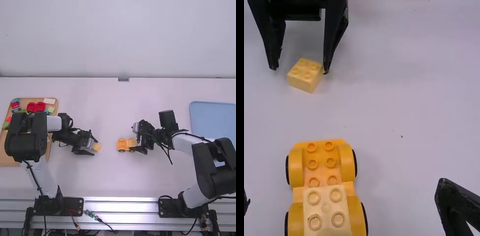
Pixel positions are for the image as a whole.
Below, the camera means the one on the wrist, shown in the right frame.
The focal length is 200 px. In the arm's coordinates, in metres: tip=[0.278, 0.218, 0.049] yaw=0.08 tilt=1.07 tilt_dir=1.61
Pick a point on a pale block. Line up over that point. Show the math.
Pale block: at (324, 211)
Spot straight below the gripper: (336, 209)
Offset right in the picture ~ -0.008 m
Offset up in the picture ~ -0.001 m
Picture right, in the arm's axes = (cos(yaw), sin(yaw)) = (cos(0.08), sin(0.08)) = (0.997, 0.080)
Picture up, in the arm's axes = (-sin(yaw), cos(yaw)) = (-0.080, 0.997)
Move = offset right * picture right + offset up * picture up = -0.008 * (0.997, 0.080) + (-0.001) * (-0.080, 0.997) = (-0.008, -0.002) m
Goal = tip + move = (0.278, 0.218) + (-0.008, -0.002) = (0.270, 0.216) m
Distance to move = sqrt((-0.008)**2 + (-0.002)**2) = 0.008 m
Already lined up (within 0.02 m)? 0.008 < 0.02, so yes
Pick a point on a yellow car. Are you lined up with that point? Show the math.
Yellow car: at (322, 169)
Spot straight below the gripper: (336, 209)
Offset right in the picture ~ -0.012 m
Offset up in the picture ~ 0.034 m
Picture right, in the arm's axes = (cos(yaw), sin(yaw)) = (cos(0.08), sin(0.08)) = (0.997, 0.080)
Picture up, in the arm's axes = (-sin(yaw), cos(yaw)) = (-0.080, 0.997)
Move = offset right * picture right + offset up * picture up = -0.012 * (0.997, 0.080) + 0.034 * (-0.080, 0.997) = (-0.015, 0.033) m
Goal = tip + move = (0.278, 0.218) + (-0.015, 0.033) = (0.263, 0.251) m
Distance to move = sqrt((-0.015)**2 + 0.033**2) = 0.036 m
Lined up (within 0.02 m)? 0.036 >= 0.02, so no
